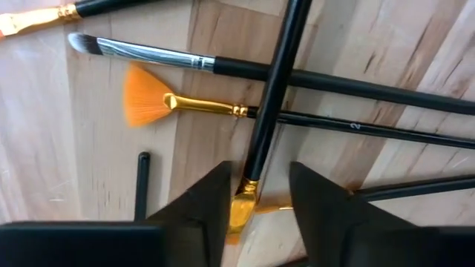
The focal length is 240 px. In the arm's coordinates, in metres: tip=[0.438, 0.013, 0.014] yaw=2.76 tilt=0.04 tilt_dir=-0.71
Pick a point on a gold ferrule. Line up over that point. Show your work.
Gold ferrule: pixel (243, 204)
Where the gripper would land: (261, 177)
Error right in the picture: about -0.008 m
Error up in the picture: about -0.010 m
Picture right, in the arm's axes = (cos(yaw), sin(yaw)) = (cos(2.76), sin(2.76)) = (-0.928, 0.372)
Picture up, in the arm's axes = (-sin(yaw), cos(yaw)) = (-0.372, -0.928)
Move = error right * picture right + error up * picture up = -0.008 * (-0.928, 0.372) + (-0.010) * (-0.372, -0.928) = (0.011, 0.006) m
Target = tip + move = (0.438, 0.013) + (0.011, 0.006) = (0.449, 0.019) m
Length of the move = sqrt(0.011^2 + 0.006^2) = 0.013 m
Lined up already (within 0.02 m)? 0.013 < 0.02, so yes
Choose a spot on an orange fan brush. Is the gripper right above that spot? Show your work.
Orange fan brush: pixel (148, 96)
Where the gripper would land: (261, 177)
Error right in the picture: about -0.044 m
Error up in the picture: about 0.038 m
Picture right, in the arm's axes = (cos(yaw), sin(yaw)) = (cos(2.76), sin(2.76)) = (-0.928, 0.372)
Picture up, in the arm's axes = (-sin(yaw), cos(yaw)) = (-0.372, -0.928)
Move = error right * picture right + error up * picture up = -0.044 * (-0.928, 0.372) + 0.038 * (-0.372, -0.928) = (0.027, -0.052) m
Target = tip + move = (0.438, 0.013) + (0.027, -0.052) = (0.465, -0.039) m
Length of the move = sqrt(0.027^2 + (-0.052)^2) = 0.059 m
Lined up (within 0.02 m)? 0.059 >= 0.02, so no
